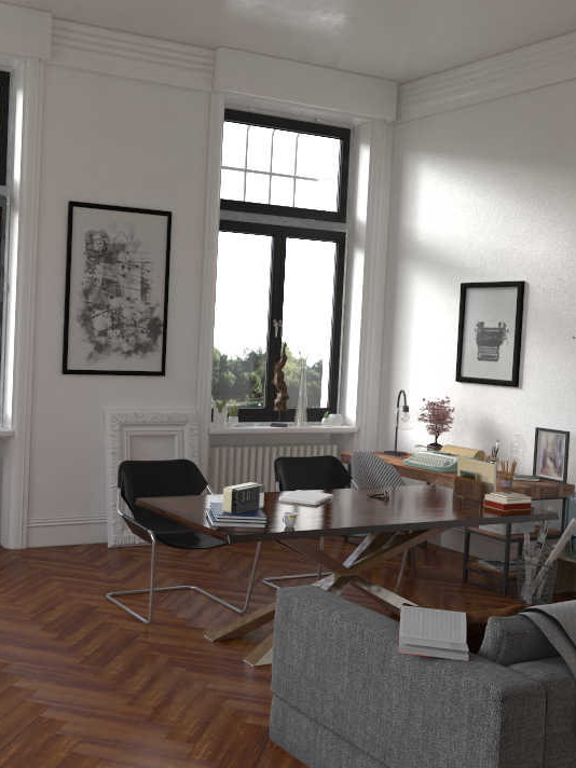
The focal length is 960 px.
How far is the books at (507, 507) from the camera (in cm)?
561.4
